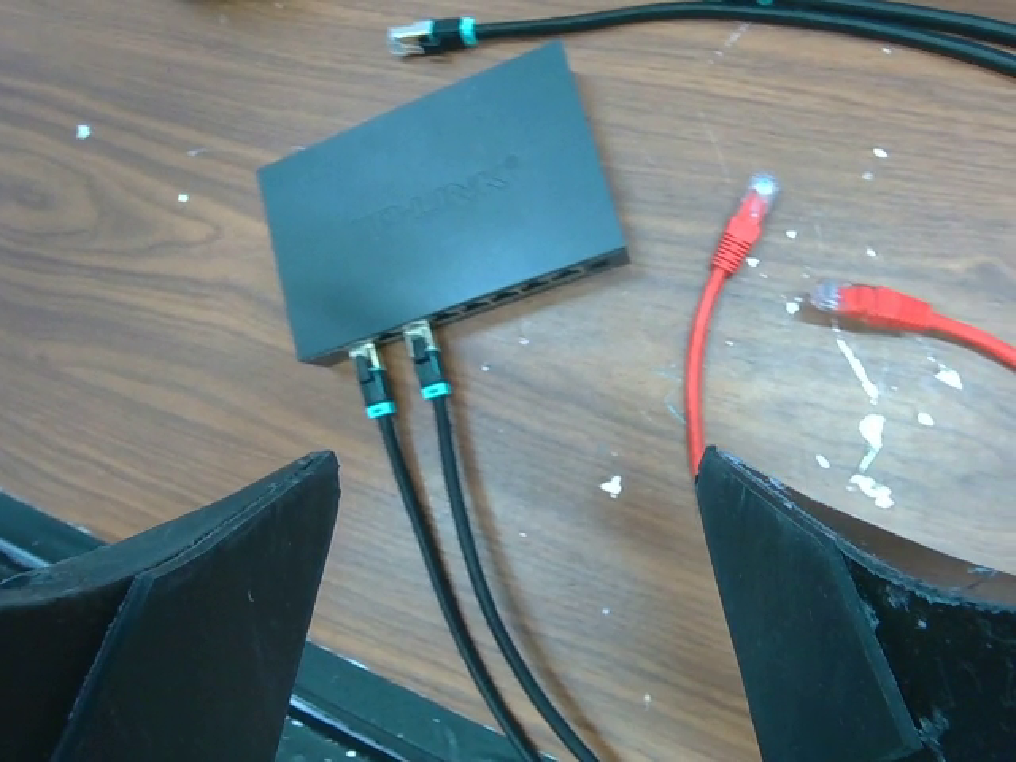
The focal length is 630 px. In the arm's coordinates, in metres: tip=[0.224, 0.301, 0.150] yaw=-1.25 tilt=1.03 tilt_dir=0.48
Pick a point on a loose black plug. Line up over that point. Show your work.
Loose black plug: pixel (416, 32)
Where the gripper would land: (597, 470)
Gap right in the picture ≈ -0.081 m
Gap up in the picture ≈ 0.211 m
Picture right, in the arm's axes = (cos(yaw), sin(yaw)) = (cos(-1.25), sin(-1.25)) = (0.315, -0.949)
Picture up, in the arm's axes = (-sin(yaw), cos(yaw)) = (0.949, 0.315)
Move = gap right · picture right + gap up · picture up = -0.081 · (0.315, -0.949) + 0.211 · (0.949, 0.315) = (0.175, 0.143) m
New position = tip + move = (0.224, 0.301) + (0.175, 0.143) = (0.399, 0.444) m
Length of the move = √(0.175² + 0.143²) = 0.226 m
Lined up before the move (within 0.02 m)? 0.226 ≥ 0.02, so no
